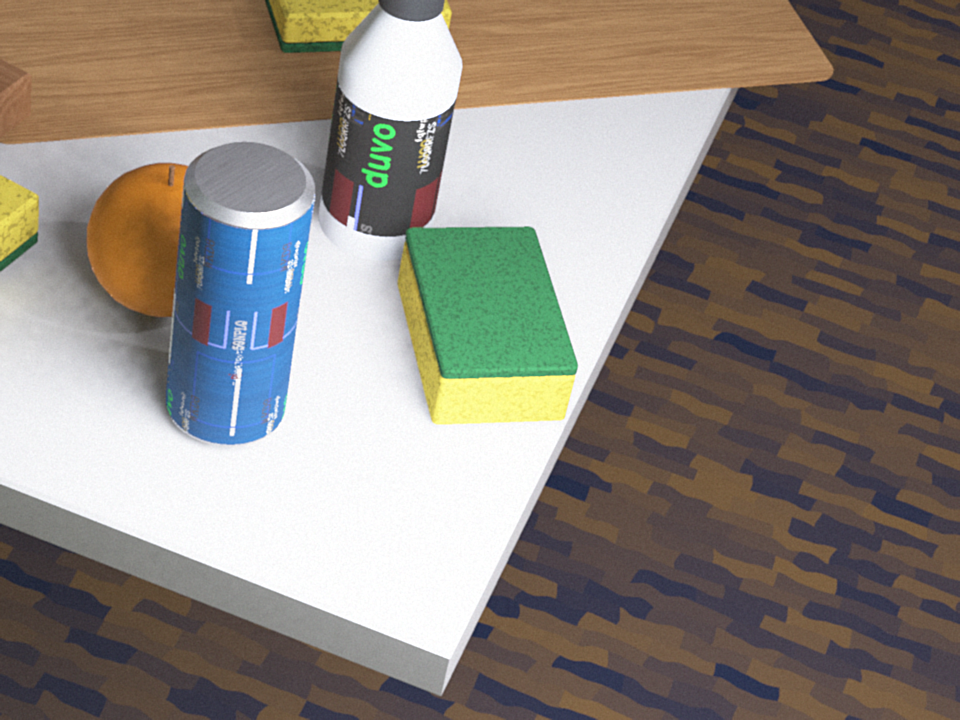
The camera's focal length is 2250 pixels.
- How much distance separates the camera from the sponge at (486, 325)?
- The sponge at (486, 325) sits about 101.2 centimetres away.
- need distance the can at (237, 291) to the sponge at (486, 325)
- Close to 14.1 centimetres.
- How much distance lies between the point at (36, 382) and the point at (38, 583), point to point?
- 80.3 centimetres or so.
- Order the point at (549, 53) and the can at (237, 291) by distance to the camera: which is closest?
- The can at (237, 291) sits closer.
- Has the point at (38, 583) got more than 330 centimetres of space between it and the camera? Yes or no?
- no
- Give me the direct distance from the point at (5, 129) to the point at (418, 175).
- Straight line: 21.2 centimetres.
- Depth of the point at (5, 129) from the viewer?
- Roughly 110.5 centimetres.
